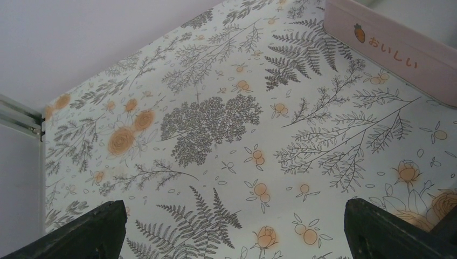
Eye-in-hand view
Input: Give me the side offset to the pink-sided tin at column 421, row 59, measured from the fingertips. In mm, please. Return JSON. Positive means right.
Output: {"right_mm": 170}
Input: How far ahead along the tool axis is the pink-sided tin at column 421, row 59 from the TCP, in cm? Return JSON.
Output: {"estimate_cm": 14.6}
